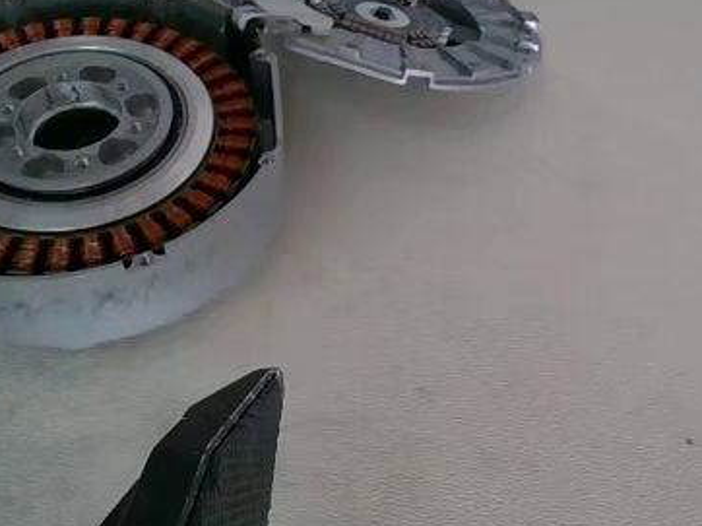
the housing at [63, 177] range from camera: 6.4 inches
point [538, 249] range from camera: 7.4 inches
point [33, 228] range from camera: 6.1 inches
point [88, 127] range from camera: 7.0 inches
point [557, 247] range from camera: 7.4 inches
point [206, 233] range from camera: 6.2 inches
